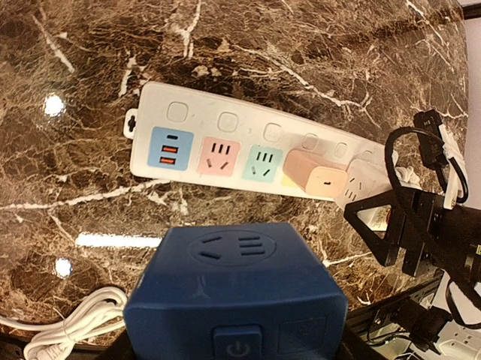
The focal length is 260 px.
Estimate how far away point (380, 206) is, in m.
0.211
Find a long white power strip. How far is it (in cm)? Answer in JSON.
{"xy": [194, 136], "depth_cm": 21.8}
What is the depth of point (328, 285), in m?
0.061
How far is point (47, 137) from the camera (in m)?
0.198
